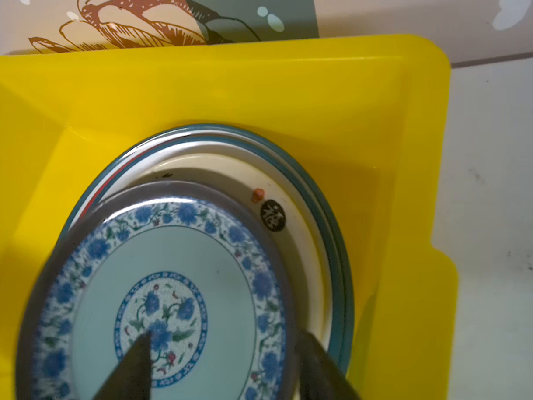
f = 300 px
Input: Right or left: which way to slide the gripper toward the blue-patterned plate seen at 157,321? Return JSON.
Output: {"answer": "left"}
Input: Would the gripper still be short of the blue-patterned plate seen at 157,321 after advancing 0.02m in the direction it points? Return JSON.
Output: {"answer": true}
